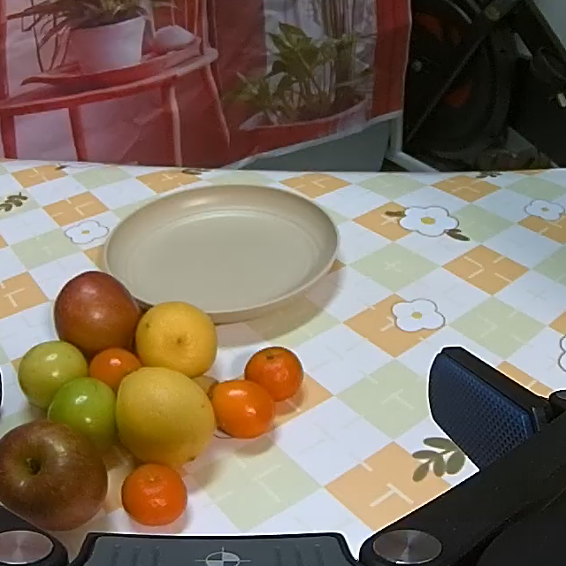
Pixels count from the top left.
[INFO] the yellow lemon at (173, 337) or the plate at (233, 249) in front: yellow lemon
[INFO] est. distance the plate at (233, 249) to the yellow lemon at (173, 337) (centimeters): 17.5
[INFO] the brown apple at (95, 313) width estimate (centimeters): 5.8
